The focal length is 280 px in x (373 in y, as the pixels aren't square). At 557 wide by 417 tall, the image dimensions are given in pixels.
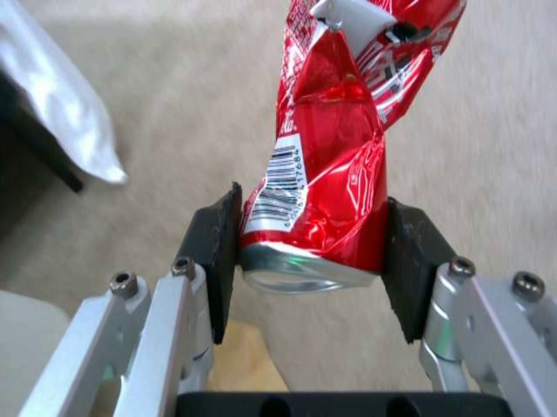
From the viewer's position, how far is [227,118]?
632mm

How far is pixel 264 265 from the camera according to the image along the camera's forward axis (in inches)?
4.06

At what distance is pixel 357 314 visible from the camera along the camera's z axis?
0.362m

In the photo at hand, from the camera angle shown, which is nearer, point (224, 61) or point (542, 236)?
point (542, 236)

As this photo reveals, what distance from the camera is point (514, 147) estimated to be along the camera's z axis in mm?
408

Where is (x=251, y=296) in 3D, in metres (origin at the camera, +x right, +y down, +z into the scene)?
(-0.041, 0.097, 0.415)

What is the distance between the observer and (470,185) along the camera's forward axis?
400 millimetres

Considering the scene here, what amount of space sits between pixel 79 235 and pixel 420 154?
654mm

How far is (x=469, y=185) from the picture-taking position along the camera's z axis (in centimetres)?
40.0

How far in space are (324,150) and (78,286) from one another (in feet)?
1.865

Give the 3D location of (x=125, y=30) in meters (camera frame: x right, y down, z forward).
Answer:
(-0.593, -0.515, 1.085)

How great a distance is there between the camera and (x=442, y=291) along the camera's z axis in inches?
3.10

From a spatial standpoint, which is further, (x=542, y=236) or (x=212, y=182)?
(x=212, y=182)

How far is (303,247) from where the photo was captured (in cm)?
9.8

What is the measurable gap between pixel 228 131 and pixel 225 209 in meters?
0.524

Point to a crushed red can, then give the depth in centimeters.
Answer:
[325,174], 10.3 centimeters

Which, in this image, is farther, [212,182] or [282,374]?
[212,182]

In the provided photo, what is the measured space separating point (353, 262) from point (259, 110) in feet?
1.791
